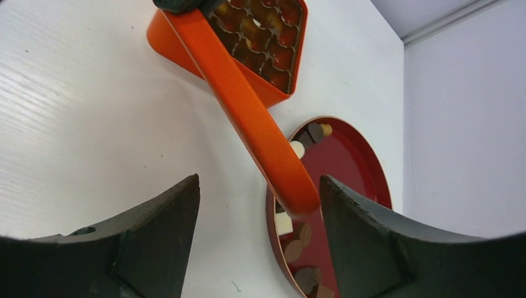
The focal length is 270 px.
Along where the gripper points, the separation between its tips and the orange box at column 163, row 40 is 19.0 cm.
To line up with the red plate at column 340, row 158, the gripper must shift right.
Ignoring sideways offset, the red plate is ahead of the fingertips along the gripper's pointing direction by 20.9 cm.
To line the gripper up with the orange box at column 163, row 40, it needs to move 10.4 cm left.
